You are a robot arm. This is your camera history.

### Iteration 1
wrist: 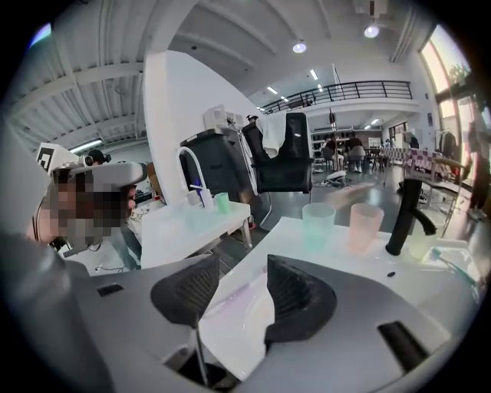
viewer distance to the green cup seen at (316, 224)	0.24 m.

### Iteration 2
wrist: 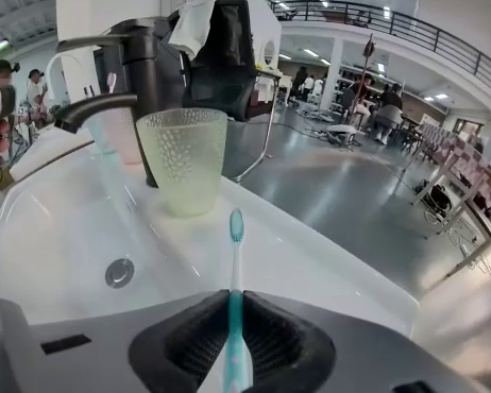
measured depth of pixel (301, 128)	2.35 m.
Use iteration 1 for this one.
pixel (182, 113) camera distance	1.64 m.
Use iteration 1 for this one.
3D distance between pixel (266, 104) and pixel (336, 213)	6.35 m.

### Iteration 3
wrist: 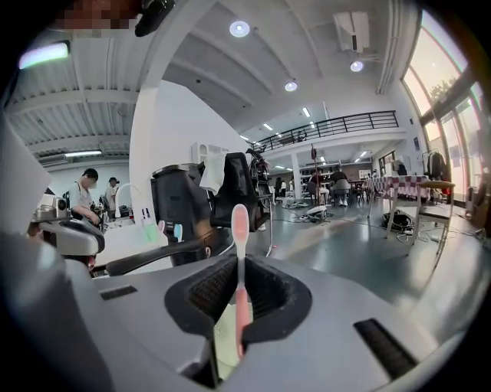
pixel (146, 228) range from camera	0.52 m.
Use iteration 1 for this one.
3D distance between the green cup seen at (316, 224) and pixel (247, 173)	1.02 m.
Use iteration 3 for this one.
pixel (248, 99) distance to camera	4.73 m.
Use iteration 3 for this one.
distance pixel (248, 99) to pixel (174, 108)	4.44 m.
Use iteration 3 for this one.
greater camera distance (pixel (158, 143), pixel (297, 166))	Pixel (297, 166).
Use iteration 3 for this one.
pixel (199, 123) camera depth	2.44 m.
